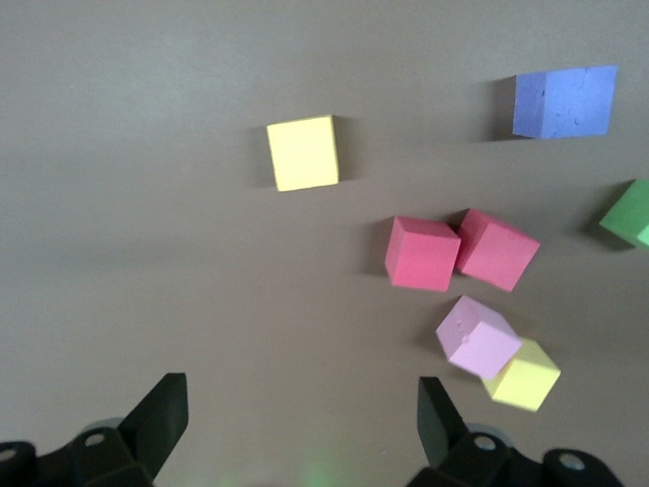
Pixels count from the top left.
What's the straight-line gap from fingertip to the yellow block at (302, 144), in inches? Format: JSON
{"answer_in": 10.3}
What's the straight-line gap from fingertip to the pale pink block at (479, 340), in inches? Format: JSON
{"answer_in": 13.0}
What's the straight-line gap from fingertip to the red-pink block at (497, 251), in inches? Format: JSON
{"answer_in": 12.1}
